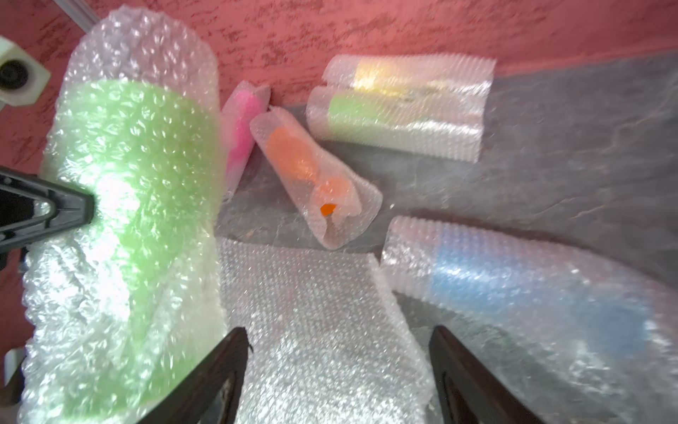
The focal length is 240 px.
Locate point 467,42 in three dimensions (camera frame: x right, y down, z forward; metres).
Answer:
(0.252, -0.294, 0.453)

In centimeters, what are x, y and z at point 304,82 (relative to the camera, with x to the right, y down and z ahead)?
(-7.7, -29.6, 60.1)

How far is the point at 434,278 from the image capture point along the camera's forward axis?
0.250 meters

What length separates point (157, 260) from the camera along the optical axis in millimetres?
150

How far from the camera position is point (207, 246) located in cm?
17.4

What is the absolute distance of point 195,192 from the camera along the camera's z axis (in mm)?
165

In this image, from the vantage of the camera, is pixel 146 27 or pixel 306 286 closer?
pixel 146 27

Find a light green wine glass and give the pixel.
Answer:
(135, 154)

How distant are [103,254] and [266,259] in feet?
0.936

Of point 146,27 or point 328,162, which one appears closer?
point 146,27

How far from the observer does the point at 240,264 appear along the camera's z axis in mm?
424

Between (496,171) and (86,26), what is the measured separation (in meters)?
0.947

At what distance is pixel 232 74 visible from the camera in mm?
629

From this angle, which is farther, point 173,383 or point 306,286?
point 306,286

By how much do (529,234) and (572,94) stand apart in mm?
264

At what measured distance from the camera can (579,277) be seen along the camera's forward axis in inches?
8.44

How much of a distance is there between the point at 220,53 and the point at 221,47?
0.061 ft

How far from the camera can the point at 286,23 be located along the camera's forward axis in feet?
1.618

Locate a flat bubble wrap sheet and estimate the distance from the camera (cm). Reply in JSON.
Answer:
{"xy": [315, 311], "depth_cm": 34.6}
